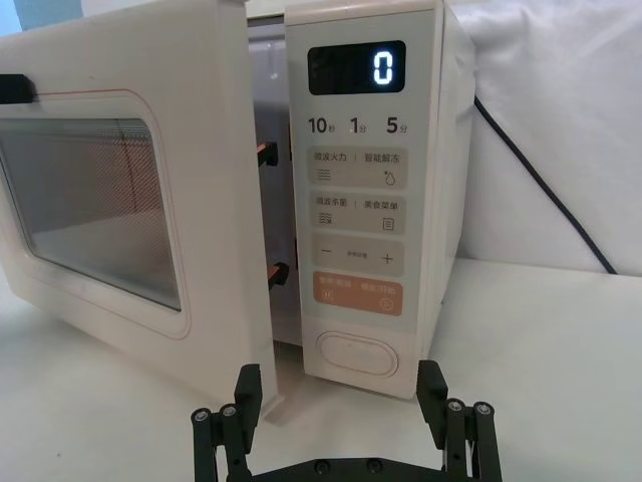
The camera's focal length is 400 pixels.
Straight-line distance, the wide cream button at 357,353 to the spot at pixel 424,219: 10.5 centimetres.
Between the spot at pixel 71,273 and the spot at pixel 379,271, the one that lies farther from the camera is the spot at pixel 71,273.
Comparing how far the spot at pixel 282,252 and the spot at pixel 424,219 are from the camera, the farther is the spot at pixel 282,252.
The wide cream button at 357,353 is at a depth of 26.5 centimetres.
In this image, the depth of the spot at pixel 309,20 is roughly 20.3 centimetres.
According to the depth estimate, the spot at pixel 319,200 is 23.6 centimetres from the camera.
